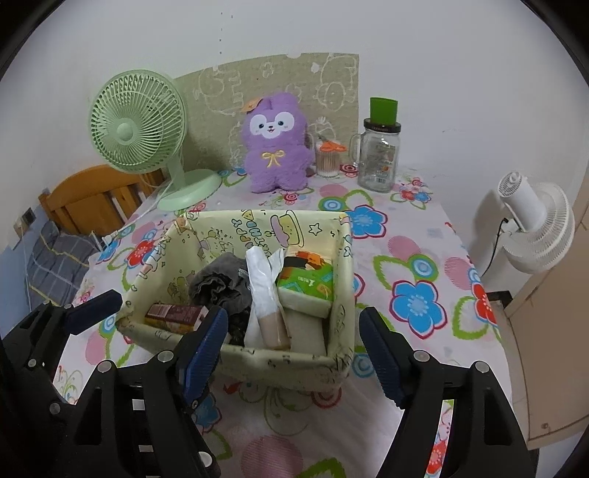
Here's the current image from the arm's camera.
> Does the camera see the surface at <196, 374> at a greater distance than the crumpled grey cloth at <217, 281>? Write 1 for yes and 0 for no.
0
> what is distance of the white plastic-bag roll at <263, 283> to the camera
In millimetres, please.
186
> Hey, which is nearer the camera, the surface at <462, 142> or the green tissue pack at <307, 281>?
green tissue pack at <307, 281>
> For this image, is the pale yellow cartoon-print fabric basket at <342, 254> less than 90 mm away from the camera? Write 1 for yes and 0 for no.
0
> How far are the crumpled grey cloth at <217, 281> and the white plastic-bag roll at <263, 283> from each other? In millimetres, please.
51
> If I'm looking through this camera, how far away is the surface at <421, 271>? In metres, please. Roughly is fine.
0.28
